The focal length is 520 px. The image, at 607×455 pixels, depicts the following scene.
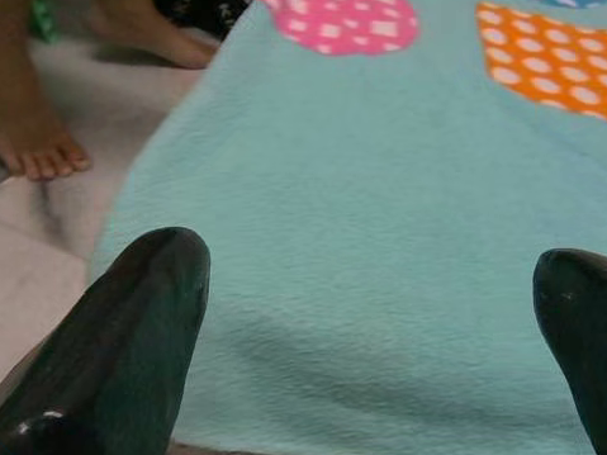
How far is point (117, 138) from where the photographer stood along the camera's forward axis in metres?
0.86

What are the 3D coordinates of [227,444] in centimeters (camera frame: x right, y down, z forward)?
(-2.8, 8.2, 19.6)

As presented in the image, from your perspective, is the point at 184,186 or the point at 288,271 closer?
the point at 288,271

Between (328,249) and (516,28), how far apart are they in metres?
0.28

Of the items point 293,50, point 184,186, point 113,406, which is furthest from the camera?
point 293,50

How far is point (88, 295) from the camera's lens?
0.08m

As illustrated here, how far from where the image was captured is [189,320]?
93 mm

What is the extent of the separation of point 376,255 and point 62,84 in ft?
2.86

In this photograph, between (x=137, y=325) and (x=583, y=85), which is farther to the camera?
(x=583, y=85)

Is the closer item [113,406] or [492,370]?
[113,406]

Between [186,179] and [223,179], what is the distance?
1.6 centimetres

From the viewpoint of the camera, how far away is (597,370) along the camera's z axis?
7.8 cm

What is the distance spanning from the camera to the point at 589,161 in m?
0.28

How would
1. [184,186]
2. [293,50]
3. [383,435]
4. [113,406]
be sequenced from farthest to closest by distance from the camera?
1. [293,50]
2. [184,186]
3. [383,435]
4. [113,406]

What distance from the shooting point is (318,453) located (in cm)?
19.7

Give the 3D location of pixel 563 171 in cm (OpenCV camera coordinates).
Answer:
(14.4, -3.1, 27.5)

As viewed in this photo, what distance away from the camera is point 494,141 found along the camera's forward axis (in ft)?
0.93

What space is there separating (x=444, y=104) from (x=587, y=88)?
121 millimetres

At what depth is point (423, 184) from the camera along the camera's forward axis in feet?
0.83

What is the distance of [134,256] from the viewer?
85mm

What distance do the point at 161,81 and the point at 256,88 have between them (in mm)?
734

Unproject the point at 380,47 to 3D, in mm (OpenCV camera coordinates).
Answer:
(51, -117, 333)

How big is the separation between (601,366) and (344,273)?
13.9 centimetres
